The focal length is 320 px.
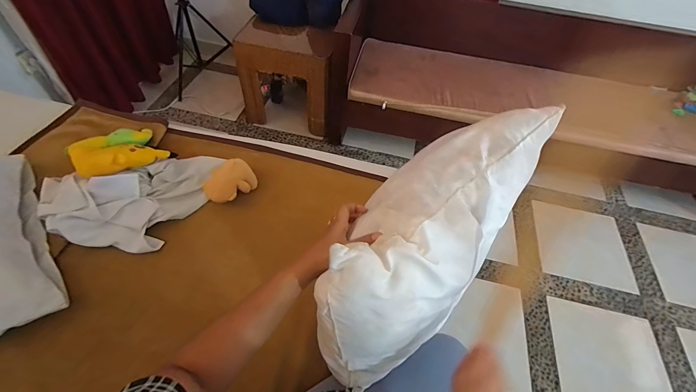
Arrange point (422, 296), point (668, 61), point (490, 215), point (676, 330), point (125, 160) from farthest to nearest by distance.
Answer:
point (668, 61) > point (676, 330) > point (125, 160) > point (490, 215) > point (422, 296)

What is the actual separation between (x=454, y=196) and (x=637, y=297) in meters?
1.418

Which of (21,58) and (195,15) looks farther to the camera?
(195,15)

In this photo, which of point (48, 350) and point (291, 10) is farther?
point (291, 10)

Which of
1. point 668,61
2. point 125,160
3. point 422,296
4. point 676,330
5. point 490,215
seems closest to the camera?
point 422,296

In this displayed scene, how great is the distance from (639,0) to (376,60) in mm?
1400

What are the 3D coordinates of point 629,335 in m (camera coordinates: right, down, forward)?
(1.013, 0.501, 1.153)

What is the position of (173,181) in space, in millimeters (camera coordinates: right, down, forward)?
(-444, -37, 814)

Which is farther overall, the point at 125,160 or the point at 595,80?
the point at 595,80

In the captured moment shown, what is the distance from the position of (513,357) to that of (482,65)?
1.328 meters

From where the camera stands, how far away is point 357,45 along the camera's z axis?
169.4 centimetres

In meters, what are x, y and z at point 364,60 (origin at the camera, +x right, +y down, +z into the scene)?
(0.083, -0.673, 1.591)

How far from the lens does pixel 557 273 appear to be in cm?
137.4

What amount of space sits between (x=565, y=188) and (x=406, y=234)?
1.686 meters

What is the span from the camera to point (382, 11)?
69.19 inches

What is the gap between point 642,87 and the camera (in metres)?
1.655

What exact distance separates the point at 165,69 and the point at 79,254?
64.79 inches

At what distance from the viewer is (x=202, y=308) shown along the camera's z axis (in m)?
0.716

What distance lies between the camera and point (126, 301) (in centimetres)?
65.5

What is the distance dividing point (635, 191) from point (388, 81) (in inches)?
60.08

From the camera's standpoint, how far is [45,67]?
55.11 inches

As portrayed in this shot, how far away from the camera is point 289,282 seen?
0.449 m

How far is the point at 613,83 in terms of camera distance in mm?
1670
